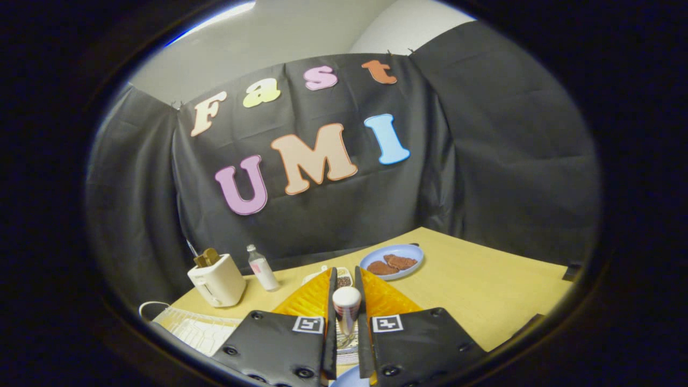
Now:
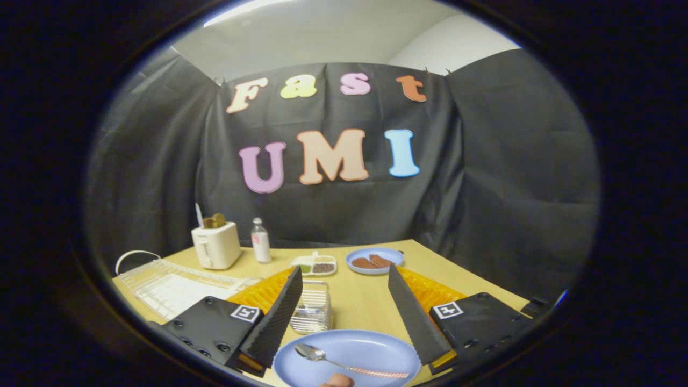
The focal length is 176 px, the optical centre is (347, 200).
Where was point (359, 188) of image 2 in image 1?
[351, 186]
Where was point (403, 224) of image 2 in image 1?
[407, 213]
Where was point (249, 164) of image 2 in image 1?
[228, 186]
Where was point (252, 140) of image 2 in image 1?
[224, 159]
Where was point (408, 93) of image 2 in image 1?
[377, 77]
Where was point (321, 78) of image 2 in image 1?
[283, 79]
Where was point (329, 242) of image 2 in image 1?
[335, 250]
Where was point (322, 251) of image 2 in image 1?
[330, 263]
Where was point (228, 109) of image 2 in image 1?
[192, 133]
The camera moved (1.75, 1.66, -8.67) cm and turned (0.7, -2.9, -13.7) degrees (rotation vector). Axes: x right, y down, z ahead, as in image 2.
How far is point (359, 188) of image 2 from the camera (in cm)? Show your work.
Match in image 1: (351, 186)
Lens distortion: small
Corrected for the turn = (351, 186) rotated by (-0.7, 2.9, 13.7) degrees = (363, 191)
Parallax in x = 363 - 359 = 4 px, too small to triangulate
Depth by eye ≈ 96.7 cm
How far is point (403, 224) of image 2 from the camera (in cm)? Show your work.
Match in image 1: (407, 213)
Lens distortion: small
Corrected for the turn = (407, 213) rotated by (-0.7, 2.9, 13.7) degrees = (412, 231)
Parallax in x = 412 - 403 = 9 px, too small to triangulate
Depth by eye ≈ 94.3 cm
